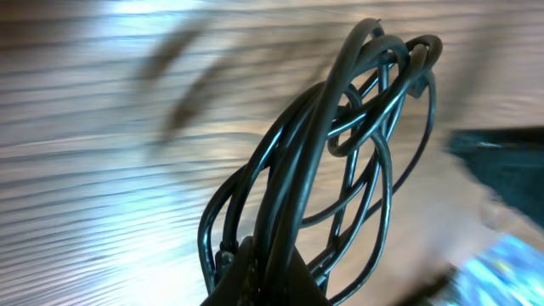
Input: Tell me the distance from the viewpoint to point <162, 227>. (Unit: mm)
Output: 145 mm.
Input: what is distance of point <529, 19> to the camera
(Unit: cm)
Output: 26.0 cm.
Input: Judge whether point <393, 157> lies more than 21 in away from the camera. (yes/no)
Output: No.
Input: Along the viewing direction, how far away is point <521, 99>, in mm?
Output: 346 mm.
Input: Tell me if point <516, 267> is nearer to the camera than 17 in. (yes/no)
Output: No.
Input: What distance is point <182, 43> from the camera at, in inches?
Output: 4.3 in.
